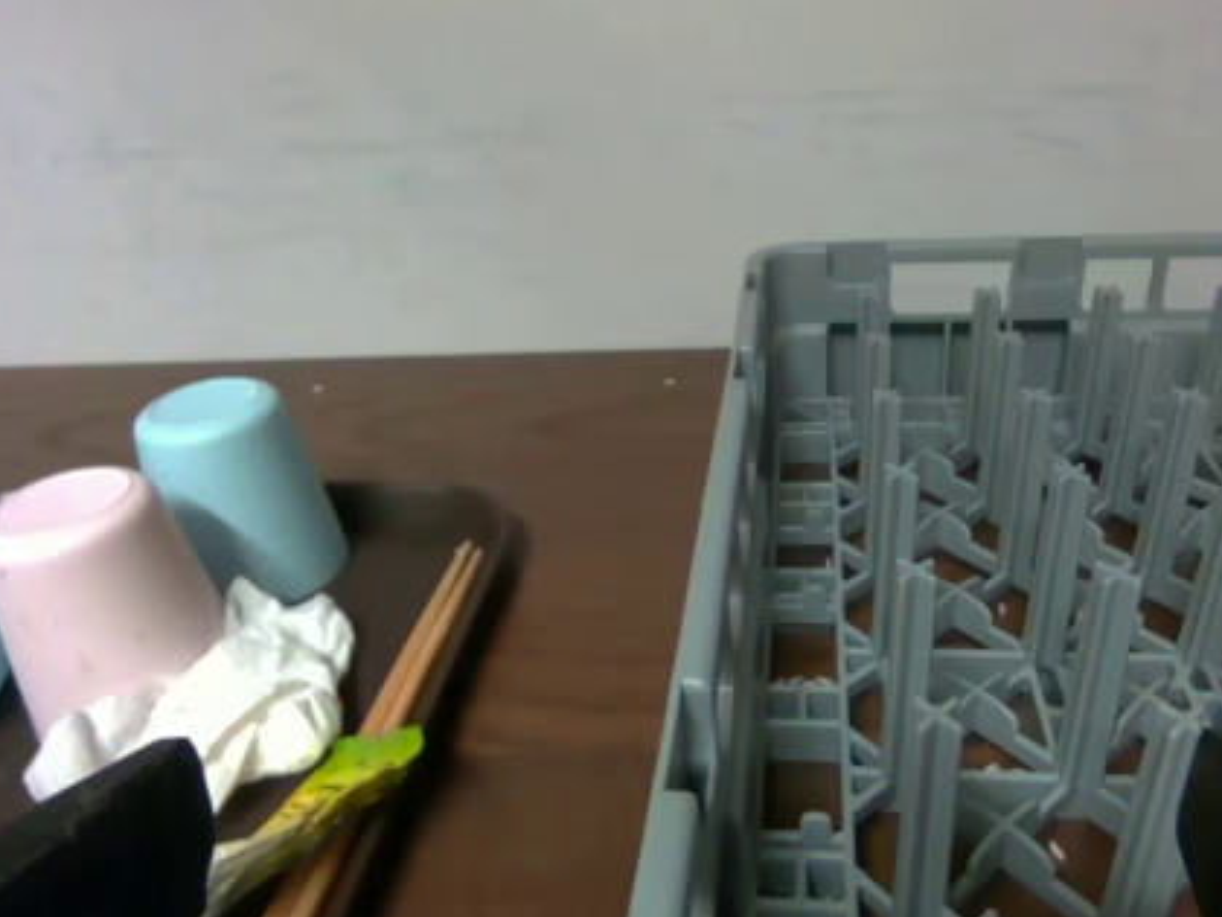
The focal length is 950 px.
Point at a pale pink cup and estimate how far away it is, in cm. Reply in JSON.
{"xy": [100, 586], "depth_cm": 30.7}
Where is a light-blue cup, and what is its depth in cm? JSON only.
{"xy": [228, 464], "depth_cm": 37.0}
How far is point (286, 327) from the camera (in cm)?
63.4
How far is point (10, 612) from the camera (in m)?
0.308
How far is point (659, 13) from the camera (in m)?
0.521
